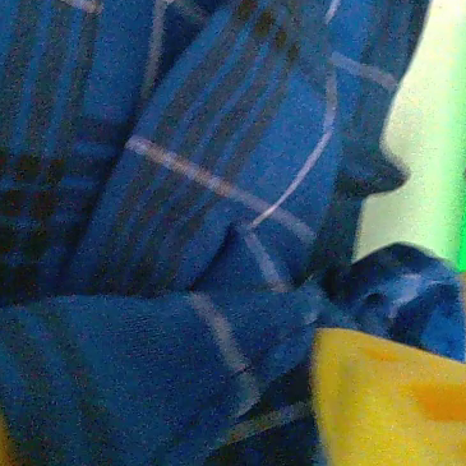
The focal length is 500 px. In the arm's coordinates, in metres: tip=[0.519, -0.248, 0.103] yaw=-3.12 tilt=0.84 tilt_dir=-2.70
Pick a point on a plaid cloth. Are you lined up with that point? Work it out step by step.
Plaid cloth: at (104, 79)
Where the gripper would land if lowered vertically: (10, 272)
Error right in the image ≈ 0.032 m
Error up in the image ≈ 0.054 m
Image right, in the arm's axes = (cos(yaw), sin(yaw)) = (cos(-3.12), sin(-3.12)) = (-1.000, -0.022)
Image up, in the arm's axes = (-sin(yaw), cos(yaw)) = (0.022, -1.000)
Move = error right × image right + error up × image up = 0.032 × (-1.000, -0.022) + 0.054 × (0.022, -1.000) = (-0.031, -0.055) m
Goal = tip + move = (0.519, -0.248) + (-0.031, -0.055) = (0.488, -0.303) m
Length of the move = √((-0.031)² + (-0.055)²) = 0.063 m
Lined up (within 0.02 m)? 0.063 ≥ 0.02, so no
